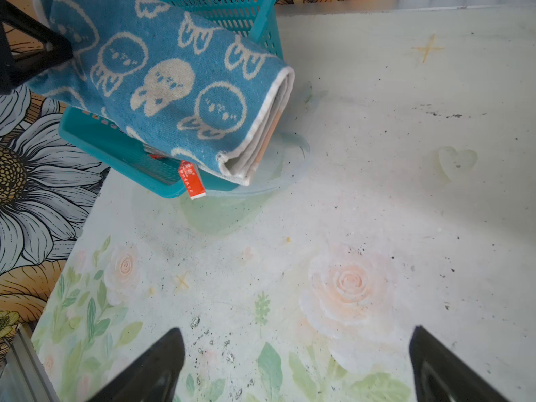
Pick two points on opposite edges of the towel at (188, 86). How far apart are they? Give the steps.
Physical size: about 26.3 cm
Edges: (39, 17), (274, 127)
Size in the image = sqrt((274 - 39)^2 + (127 - 17)^2) = 259 px
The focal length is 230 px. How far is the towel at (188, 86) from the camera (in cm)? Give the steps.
Distance from the camera = focal length * physical size / size in the image = 230 * 26.3 / 259 = 23.4 cm
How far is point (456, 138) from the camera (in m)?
0.24
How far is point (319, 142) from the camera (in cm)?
30.1
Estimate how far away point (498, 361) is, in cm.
18.9
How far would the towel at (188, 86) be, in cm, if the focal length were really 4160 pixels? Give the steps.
Distance from the camera = focal length * physical size / size in the image = 4160 * 26.3 / 259 = 422.4 cm
